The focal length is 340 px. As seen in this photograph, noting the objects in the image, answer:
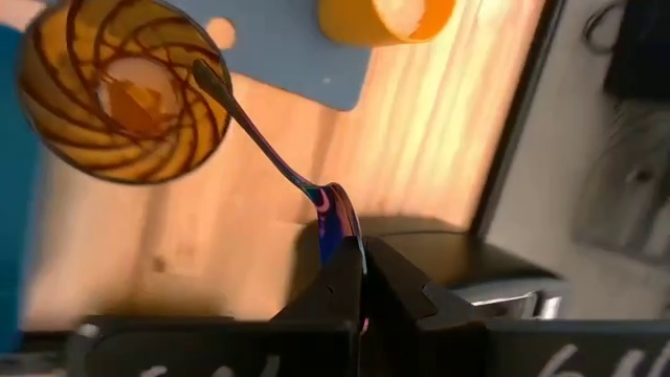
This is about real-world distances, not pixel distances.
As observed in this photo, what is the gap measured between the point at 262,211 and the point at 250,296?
0.089 metres

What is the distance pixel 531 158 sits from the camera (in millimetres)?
1876

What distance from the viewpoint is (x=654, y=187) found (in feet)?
7.948

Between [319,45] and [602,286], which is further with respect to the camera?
[602,286]

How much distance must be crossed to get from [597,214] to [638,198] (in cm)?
45.9

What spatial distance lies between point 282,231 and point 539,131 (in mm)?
1963

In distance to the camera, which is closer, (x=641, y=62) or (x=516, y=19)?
(x=516, y=19)

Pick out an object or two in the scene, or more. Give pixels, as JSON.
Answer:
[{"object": "blue-purple spoon", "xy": [262, 141]}]

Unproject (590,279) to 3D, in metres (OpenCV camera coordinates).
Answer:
(1.956, 0.659, 2.548)

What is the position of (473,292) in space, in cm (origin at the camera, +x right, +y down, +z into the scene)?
(10.5, 7.5, 25.2)

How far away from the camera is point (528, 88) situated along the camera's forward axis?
0.447 meters

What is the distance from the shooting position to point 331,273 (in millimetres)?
78

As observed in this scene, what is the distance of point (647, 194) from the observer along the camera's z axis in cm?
246.2

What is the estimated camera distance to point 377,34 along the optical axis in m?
0.241

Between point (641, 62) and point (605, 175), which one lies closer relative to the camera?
point (641, 62)

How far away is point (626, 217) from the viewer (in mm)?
2586

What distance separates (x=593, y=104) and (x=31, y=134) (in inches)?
101.33

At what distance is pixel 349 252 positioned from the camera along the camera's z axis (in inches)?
3.57
